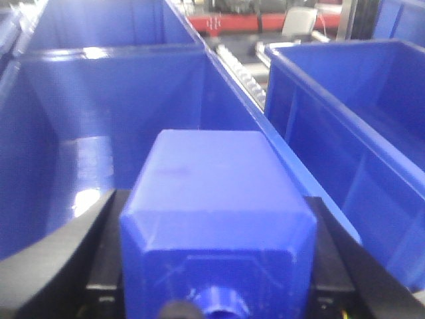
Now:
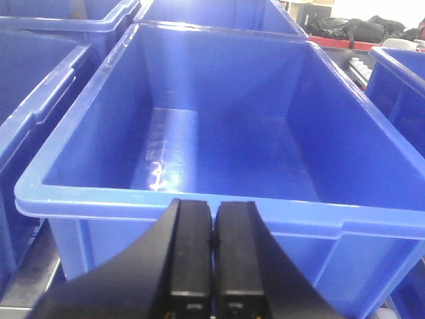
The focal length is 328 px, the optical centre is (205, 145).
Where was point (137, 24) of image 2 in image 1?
[17, 62]
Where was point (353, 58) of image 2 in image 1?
[258, 43]
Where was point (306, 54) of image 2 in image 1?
[205, 63]
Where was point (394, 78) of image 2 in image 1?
[288, 77]
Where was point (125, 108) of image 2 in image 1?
[20, 164]
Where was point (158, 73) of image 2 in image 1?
[56, 107]
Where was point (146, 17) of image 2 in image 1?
[29, 47]
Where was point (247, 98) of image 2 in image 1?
[158, 114]
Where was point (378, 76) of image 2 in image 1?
[275, 74]
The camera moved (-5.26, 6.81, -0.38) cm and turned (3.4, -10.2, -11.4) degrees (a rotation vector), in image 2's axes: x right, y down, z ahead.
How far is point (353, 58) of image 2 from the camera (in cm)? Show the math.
Same point in image 1: (258, 43)
Lens distortion: small
Without the rotation = (258, 43) rotated by (-3.4, 10.2, 11.4) degrees = (337, 78)
Shift in y = 78 - 58 = 20 px
Pixels from centre = 78 - 145 = -67 px
Depth = (focal length * move down - pixels from centre * move ahead) / shift = (328 * 6.81 - (-67) * (-0.38)) / 20 = (2233.68 - 25.46) / 20 = 2208.22 / 20 = 110.4 cm
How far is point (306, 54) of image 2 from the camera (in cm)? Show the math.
Same point in image 1: (205, 63)
Lens distortion: small
Without the rotation = (205, 63) rotated by (-3.4, 10.2, 11.4) degrees = (278, 89)
Shift in y = 89 - 54 = 35 px
Pixels from centre = 89 - 145 = -56 px
Depth = (focal length * move down - pixels from centre * move ahead) / shift = (328 * 6.81 - (-56) * (-0.38)) / 35 = (2233.68 - 21.28) / 35 = 2212.4 / 35 = 63.2 cm
